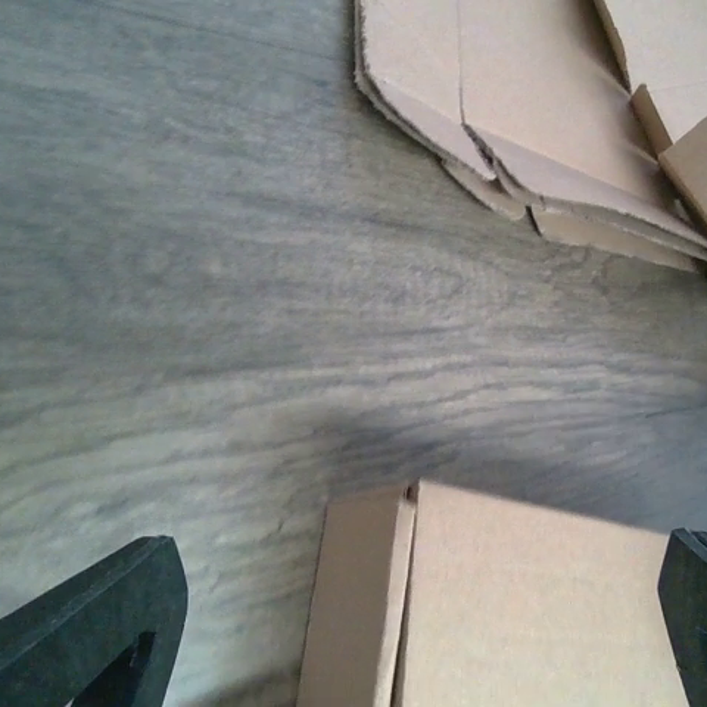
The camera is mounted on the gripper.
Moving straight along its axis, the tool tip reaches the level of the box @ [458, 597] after 54 mm.
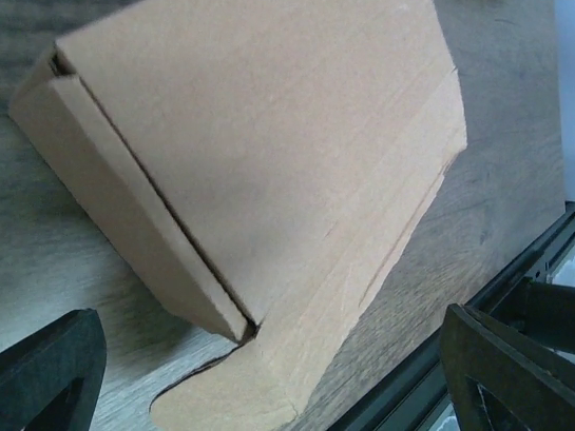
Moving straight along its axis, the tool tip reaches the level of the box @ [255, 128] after 47 mm.
